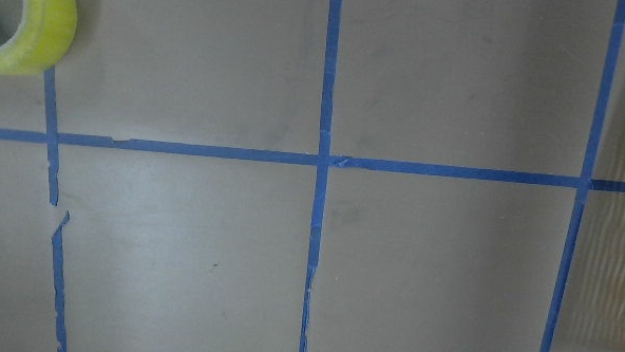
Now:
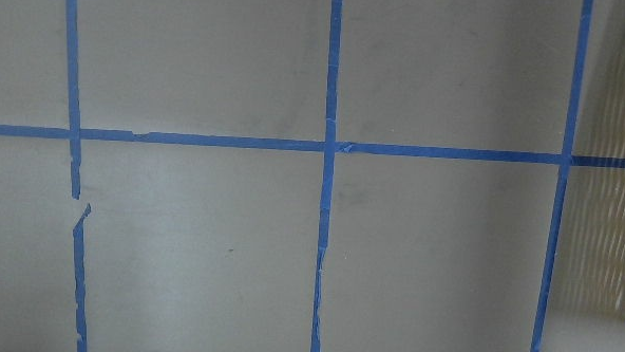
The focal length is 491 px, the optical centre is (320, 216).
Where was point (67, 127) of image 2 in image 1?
[43, 131]
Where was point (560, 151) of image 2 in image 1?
[578, 174]
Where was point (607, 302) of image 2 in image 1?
[620, 337]
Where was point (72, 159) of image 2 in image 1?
[50, 164]
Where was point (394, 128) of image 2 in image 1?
[394, 142]
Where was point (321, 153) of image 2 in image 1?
[314, 167]
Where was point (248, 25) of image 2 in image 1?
[237, 26]
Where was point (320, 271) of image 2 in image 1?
[309, 290]
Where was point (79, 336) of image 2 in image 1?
[59, 344]
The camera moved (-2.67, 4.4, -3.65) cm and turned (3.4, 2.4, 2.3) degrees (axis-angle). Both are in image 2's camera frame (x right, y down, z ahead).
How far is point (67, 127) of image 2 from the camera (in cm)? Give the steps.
In image 1: (43, 131)
Lens distortion: small
Corrected for the turn = (43, 131) rotated by (-3.4, -2.4, -2.3) degrees = (15, 171)
Shift in x = 15 − 67 = -52 px
Pixels from centre = 15 − 320 = -305 px
Depth = (focal length × move right − pixels from centre × move ahead) ÷ shift = (491 × (-2.67) − (-305) × (-3.65)) ÷ (-52) = (-1310.97 − 1113.25) ÷ (-52) = -2424.22 ÷ (-52) = 46.6 cm
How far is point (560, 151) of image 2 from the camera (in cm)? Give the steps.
In image 1: (578, 174)
Lens distortion: small
Corrected for the turn = (578, 174) rotated by (-3.4, -2.4, -2.3) degrees = (550, 194)
Shift in y = 194 − 151 = 43 px
Pixels from centre = 194 − 216 = -22 px
Depth = (focal length × move down − pixels from centre × move ahead) ÷ shift = (491 × 4.4 − (-22) × (-3.65)) ÷ 43 = (2160.4 − 80.3) ÷ 43 = 2080.1 ÷ 43 = 48.4 cm
